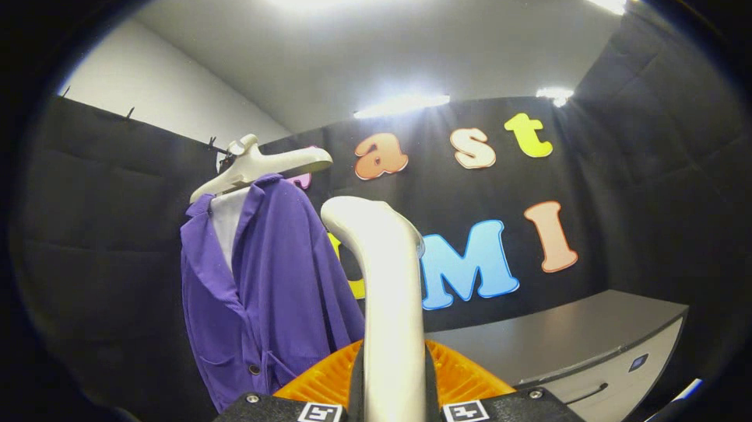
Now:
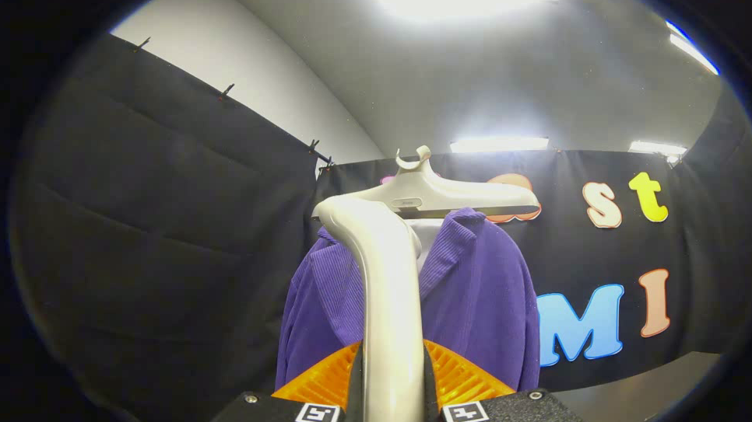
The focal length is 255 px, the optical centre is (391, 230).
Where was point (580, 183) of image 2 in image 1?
[449, 131]
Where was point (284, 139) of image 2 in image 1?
[184, 143]
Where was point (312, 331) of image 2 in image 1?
[193, 283]
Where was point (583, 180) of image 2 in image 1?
[452, 128]
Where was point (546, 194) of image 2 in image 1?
[413, 147]
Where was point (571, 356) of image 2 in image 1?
[465, 296]
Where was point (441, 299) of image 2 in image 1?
[251, 242]
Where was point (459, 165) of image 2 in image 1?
[335, 133]
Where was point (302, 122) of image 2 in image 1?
[203, 121]
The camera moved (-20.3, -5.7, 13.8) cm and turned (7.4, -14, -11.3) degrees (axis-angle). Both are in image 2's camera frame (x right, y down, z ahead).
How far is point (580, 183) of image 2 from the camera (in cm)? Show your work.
Match in image 1: (449, 131)
Lens distortion: too large to triangulate
Depth ≈ 82.6 cm
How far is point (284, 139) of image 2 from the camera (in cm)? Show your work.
Match in image 1: (184, 143)
Lens distortion: too large to triangulate
Depth ≈ 113.3 cm
